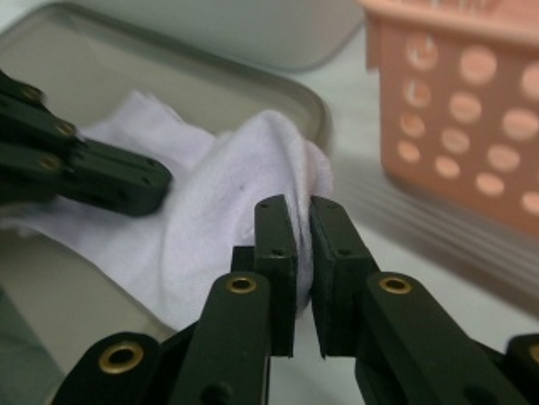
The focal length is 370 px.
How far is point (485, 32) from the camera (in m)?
0.084
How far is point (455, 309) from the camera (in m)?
0.129
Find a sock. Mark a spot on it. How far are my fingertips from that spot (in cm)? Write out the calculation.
Where the fingertips would meet: at (292, 230), depth ~ 11.2 cm
Sock: at (245, 178), depth ~ 12.5 cm
Ahead = object depth - fingertip depth = 12.5 - 11.2 = 1.3 cm
Right of the fingertips ~ -1.5 cm
Down from the fingertips ~ -1.7 cm
Distance = sqrt(ahead**2 + right**2 + down**2) = sqrt(1.3**2 + (-1.5)**2 + (-1.7)**2) = 2.6 cm
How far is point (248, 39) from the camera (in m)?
0.204
